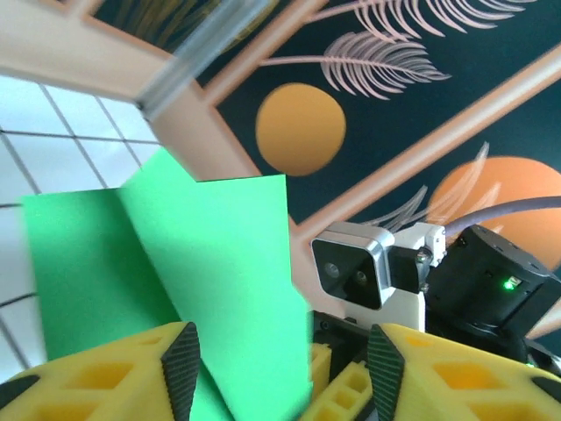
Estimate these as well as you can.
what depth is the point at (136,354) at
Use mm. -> That's 72 mm.
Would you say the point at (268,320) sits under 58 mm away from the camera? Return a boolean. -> false
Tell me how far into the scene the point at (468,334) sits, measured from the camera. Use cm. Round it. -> The point at (468,334) sits about 23 cm away.
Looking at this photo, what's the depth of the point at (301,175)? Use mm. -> Approximately 696 mm.
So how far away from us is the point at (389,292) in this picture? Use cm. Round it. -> The point at (389,292) sits about 19 cm away.
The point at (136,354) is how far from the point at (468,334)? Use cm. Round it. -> About 23 cm, straight-line.
